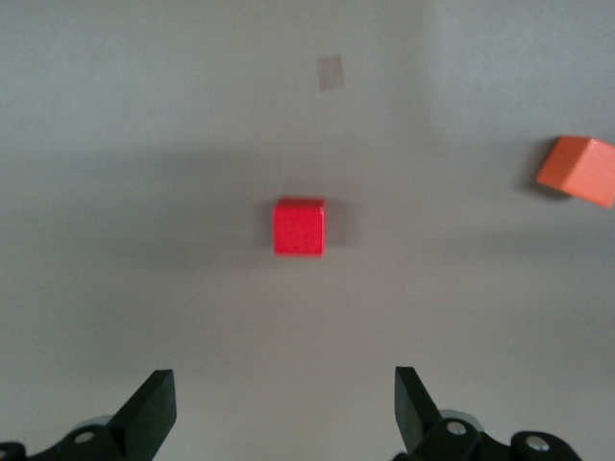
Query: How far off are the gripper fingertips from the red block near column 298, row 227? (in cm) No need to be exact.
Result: 21 centimetres
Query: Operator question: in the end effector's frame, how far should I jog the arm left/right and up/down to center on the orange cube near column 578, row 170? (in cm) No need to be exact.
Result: 25 centimetres right and 10 centimetres up
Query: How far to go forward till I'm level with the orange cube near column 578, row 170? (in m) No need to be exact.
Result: 0.18 metres
